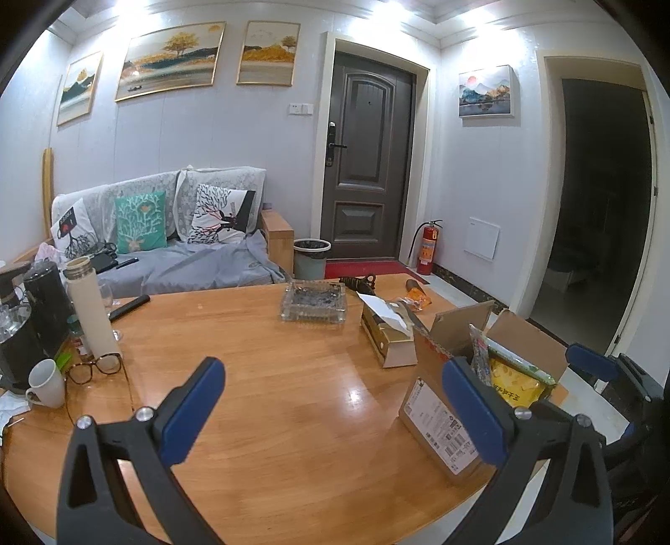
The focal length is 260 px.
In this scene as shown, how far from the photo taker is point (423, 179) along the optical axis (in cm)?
212.9

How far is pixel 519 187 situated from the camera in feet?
4.43

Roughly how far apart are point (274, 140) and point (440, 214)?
1.56 m

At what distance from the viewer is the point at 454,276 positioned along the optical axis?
2.10 m

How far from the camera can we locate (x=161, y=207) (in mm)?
1279

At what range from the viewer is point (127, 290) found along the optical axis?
3.048 feet

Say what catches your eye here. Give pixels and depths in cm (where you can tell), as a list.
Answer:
- grey sofa (176, 252): 125.2 cm
- tissue box (387, 331): 46.1 cm
- mug (46, 384)
- wooden table (260, 377): 41.1 cm

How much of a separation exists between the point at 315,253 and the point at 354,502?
148.6 centimetres

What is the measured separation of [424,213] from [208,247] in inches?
74.62

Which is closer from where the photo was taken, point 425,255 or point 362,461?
point 362,461

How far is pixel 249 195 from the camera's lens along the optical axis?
150.3 cm

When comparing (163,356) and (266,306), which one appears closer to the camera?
(163,356)

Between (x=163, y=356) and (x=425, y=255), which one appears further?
(x=425, y=255)

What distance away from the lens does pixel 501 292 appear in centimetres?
164.5

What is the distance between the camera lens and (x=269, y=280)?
1.14 meters

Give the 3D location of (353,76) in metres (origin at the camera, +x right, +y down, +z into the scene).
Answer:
(0.168, -1.798, 1.695)

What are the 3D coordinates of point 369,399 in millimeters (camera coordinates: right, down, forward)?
(58, 188, 388)

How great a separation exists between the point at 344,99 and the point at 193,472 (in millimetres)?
2393
